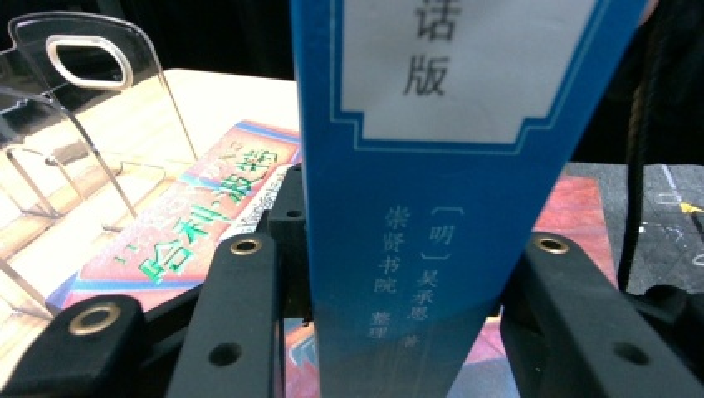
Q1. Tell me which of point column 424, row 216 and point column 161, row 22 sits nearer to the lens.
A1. point column 424, row 216

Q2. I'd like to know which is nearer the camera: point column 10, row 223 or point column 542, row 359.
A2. point column 542, row 359

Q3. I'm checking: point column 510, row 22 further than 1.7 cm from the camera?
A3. yes

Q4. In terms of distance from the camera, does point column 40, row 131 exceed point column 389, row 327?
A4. yes

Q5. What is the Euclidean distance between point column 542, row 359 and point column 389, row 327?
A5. 3.0 cm

